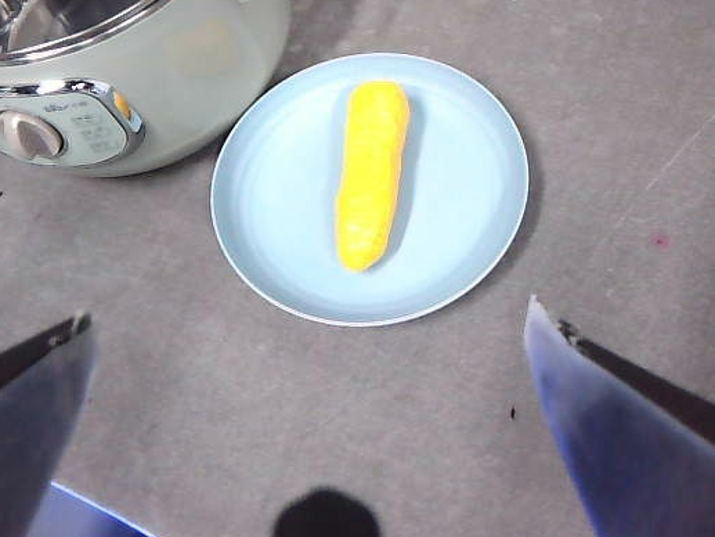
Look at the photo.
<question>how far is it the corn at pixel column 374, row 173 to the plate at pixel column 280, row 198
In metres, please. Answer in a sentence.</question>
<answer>The actual distance between the corn at pixel column 374, row 173 and the plate at pixel column 280, row 198 is close to 0.073 m.</answer>
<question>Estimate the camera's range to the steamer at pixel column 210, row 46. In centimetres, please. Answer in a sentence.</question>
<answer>The distance between the lens and the steamer at pixel column 210, row 46 is 37.7 cm.</answer>
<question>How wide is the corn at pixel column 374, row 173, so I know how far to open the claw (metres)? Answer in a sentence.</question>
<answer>To grasp the corn at pixel column 374, row 173, the gripper must open about 0.036 m.</answer>
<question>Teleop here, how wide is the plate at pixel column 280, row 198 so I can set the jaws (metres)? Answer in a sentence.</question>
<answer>Edge to edge, the plate at pixel column 280, row 198 spans 0.199 m.</answer>
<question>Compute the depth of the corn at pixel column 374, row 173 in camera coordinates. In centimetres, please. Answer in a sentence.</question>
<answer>Along the camera's viewing axis, the corn at pixel column 374, row 173 is 37.5 cm out.</answer>
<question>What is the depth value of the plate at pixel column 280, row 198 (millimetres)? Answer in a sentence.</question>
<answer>Measured from the camera, the plate at pixel column 280, row 198 is 416 mm away.</answer>
